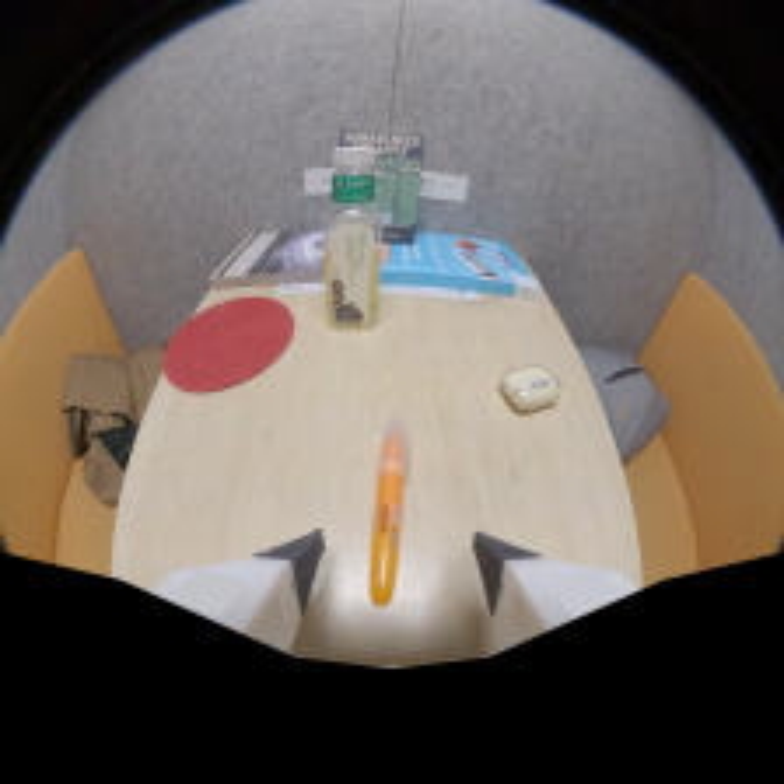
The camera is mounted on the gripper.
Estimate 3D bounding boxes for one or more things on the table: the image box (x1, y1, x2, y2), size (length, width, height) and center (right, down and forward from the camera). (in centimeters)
- orange highlighter pen: [371, 420, 410, 606], [12.6, 2.1, 2.2], [-0.3, 8.0, 19.3] cm

